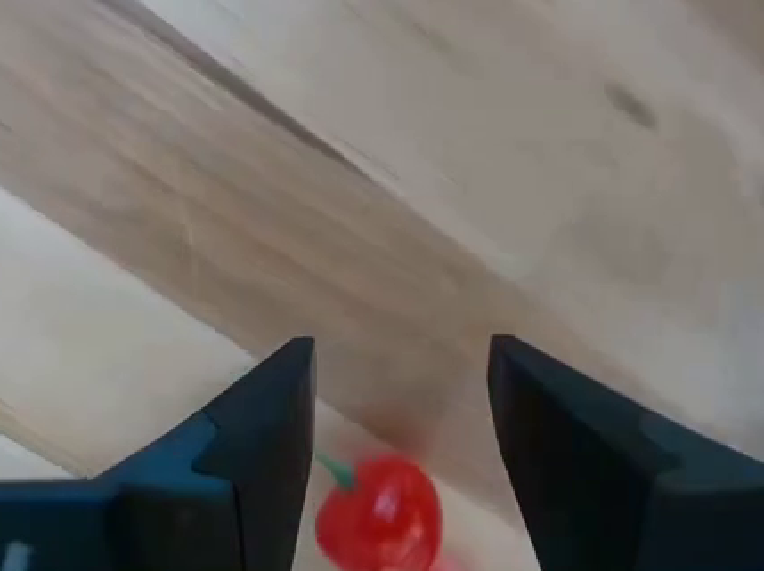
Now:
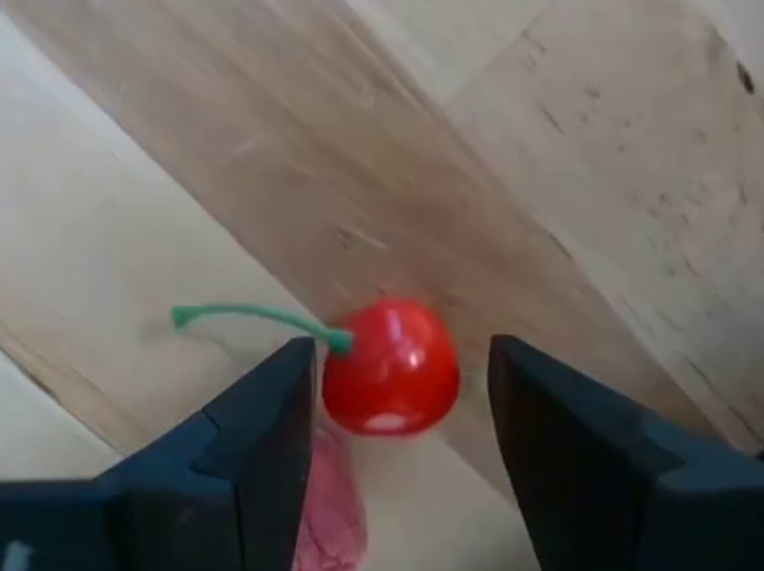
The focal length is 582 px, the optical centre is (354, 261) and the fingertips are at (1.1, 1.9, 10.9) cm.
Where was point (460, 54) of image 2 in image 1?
[521, 237]
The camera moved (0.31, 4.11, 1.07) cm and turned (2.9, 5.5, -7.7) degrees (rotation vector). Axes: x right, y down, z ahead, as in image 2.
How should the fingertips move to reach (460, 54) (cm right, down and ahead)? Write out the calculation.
In image 1: (521, 237)
Lens distortion: small
With the camera's turn undone = (521, 237) rotated by (-2.9, -5.5, 7.7) degrees = (462, 285)
Disparity in y = 285 - 54 = 231 px
Pixels from centre = 285 - 261 = 24 px
Depth = (focal length * move down - pixels from centre * move ahead) / disparity = (582 * 4.11 - 24 * 1.07) / 231 = (2392.02 - 25.68) / 231 = 2366.34 / 231 = 10.2 cm
Right of the camera = (x - centre x) * depth / focal length = (460 - 354) * 10.2 / 582 = 1.9 cm
Down from the camera = (y - centre y) * depth / focal length = (54 - 261) * 10.2 / 582 = -3.6 cm
Offset = (right, down, depth) - fingertips = (1.9, -3.6, 10.2) - (1.1, 1.9, 10.9) = (0.8, -5.5, -0.7) cm
Between the fingers? no
